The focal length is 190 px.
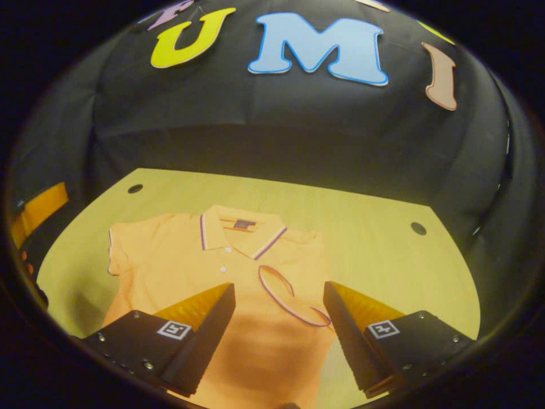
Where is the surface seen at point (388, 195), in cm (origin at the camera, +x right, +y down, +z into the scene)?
(36.0, -3.6, 48.6)

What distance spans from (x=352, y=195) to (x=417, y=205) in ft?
0.827

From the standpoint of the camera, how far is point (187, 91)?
39.4 cm

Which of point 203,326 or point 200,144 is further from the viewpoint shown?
point 200,144

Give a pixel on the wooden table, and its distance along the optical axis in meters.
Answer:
(381,249), 0.322 meters

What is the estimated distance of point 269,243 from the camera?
0.322 meters

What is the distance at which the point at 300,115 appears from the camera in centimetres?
40.3

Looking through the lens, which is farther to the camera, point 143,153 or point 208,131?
point 143,153

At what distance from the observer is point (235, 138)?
0.468 meters

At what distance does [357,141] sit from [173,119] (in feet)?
1.802

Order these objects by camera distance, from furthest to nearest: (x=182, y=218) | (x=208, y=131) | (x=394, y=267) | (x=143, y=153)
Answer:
(x=143, y=153) > (x=208, y=131) > (x=182, y=218) > (x=394, y=267)

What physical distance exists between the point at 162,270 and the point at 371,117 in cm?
59.4

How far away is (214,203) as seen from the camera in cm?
42.8

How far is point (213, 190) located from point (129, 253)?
0.288 m

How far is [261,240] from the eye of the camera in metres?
0.328

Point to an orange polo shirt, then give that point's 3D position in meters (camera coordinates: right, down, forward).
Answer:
[182,261], at (-0.159, 0.112, 0.277)

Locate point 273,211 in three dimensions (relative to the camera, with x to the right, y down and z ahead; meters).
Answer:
(0.003, 0.018, 0.415)

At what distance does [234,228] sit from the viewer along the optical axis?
350 millimetres

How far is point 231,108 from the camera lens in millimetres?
417
